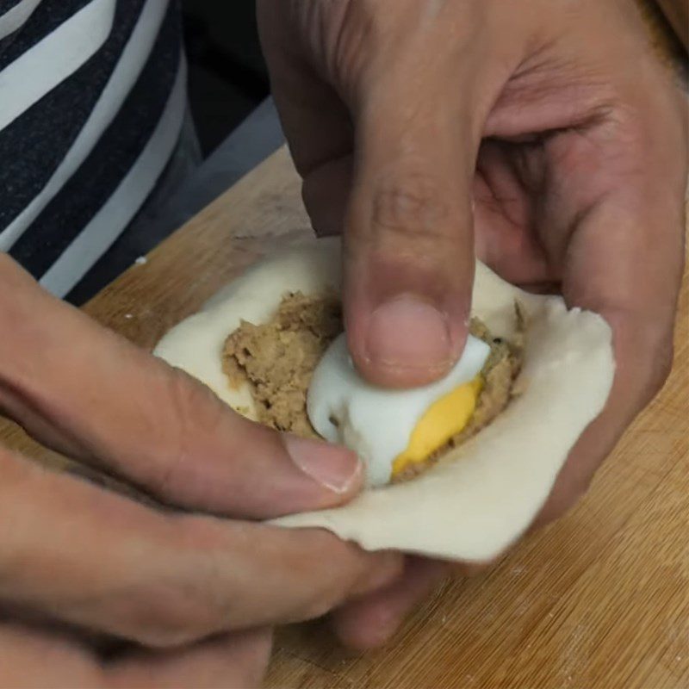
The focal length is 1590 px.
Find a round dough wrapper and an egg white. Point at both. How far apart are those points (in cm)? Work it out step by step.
Round dough wrapper: pixel (471, 469), depth ≈ 27.3 cm
Egg white: pixel (377, 406), depth ≈ 28.3 cm
Difference in the image plane ≈ 1.9 cm
Depth difference = 28.3 − 27.3 = 1.0 cm
Total distance = √(difference in the image plane² + depth difference²) = √(1.9² + 1.0²) = 2.1 cm
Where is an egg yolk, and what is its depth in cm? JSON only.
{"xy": [439, 425], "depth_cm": 28.4}
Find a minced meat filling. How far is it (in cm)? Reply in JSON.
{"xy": [305, 346], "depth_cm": 30.4}
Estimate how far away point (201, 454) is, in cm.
25.6
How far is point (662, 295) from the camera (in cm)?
31.2
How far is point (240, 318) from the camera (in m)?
0.310
